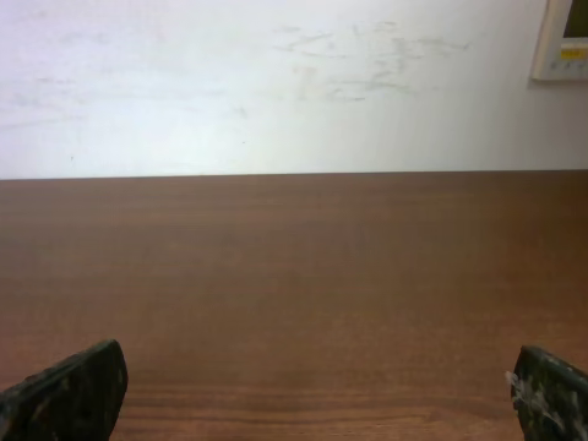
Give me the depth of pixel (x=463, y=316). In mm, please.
338 millimetres.
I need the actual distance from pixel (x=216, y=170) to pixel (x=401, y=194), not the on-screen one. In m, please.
0.286 metres.
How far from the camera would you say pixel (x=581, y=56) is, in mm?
521 millimetres.
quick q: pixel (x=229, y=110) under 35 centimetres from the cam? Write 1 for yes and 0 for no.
0
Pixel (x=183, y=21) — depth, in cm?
52.8 centimetres.
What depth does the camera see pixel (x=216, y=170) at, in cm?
63.1 centimetres.
